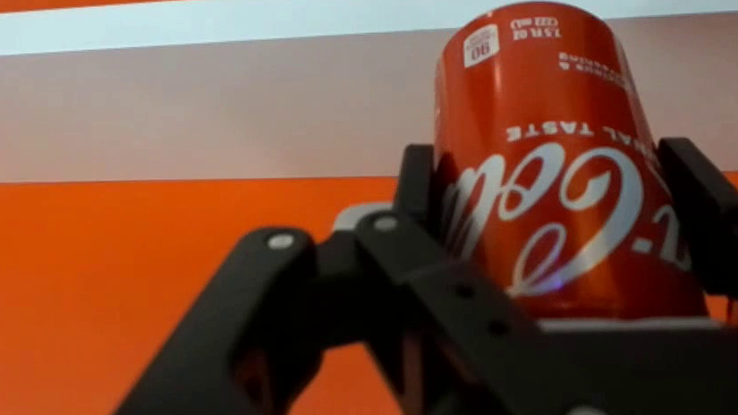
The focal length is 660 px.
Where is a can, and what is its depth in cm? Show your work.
Location: (547, 88)
Opposite edges: (441, 214), (654, 145)
Size in pixels = sqrt((654 - 441)**2 + (214 - 145)**2) = 224 px
Real size ~ 5.1 cm
Depth = focal length * real size / size in pixels = 660 * 5.1 / 224 = 15.0 cm
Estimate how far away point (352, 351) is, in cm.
44.0
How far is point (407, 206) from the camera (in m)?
0.131
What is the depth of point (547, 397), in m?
0.073
